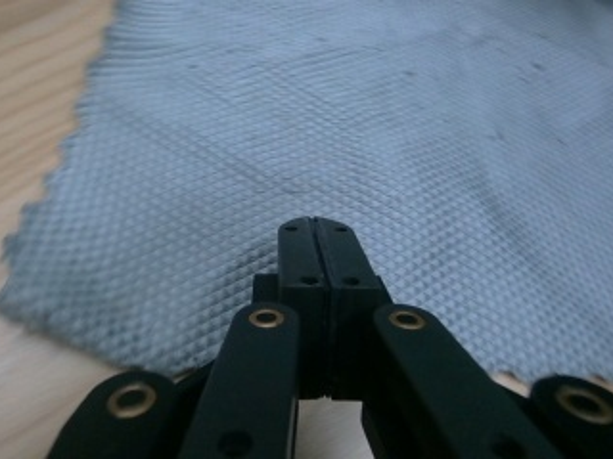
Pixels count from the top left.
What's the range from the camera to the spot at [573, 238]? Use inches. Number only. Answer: 6
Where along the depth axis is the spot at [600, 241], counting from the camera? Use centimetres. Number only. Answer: 15
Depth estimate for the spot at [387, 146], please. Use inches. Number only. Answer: 5
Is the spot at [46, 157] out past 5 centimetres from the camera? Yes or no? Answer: yes
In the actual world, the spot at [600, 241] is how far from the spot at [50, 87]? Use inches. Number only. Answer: 7
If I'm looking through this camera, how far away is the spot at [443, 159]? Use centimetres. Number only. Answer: 14
